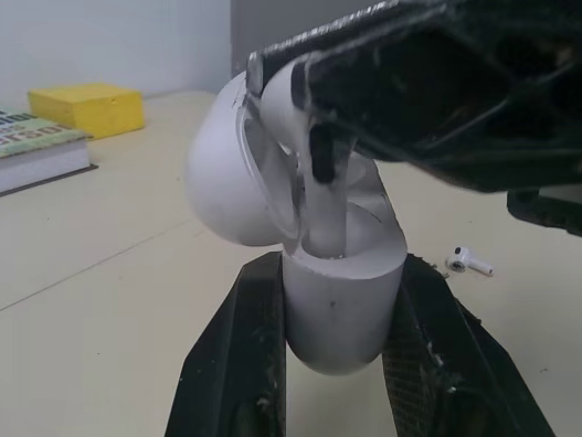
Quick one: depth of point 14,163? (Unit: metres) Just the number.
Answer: 0.401
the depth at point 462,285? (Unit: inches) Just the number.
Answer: 11.1
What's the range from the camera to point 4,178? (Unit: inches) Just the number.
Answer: 15.6
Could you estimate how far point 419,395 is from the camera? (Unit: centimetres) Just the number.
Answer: 6.3
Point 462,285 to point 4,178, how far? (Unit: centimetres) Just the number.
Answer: 39.7
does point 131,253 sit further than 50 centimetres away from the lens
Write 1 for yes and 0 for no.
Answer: 0
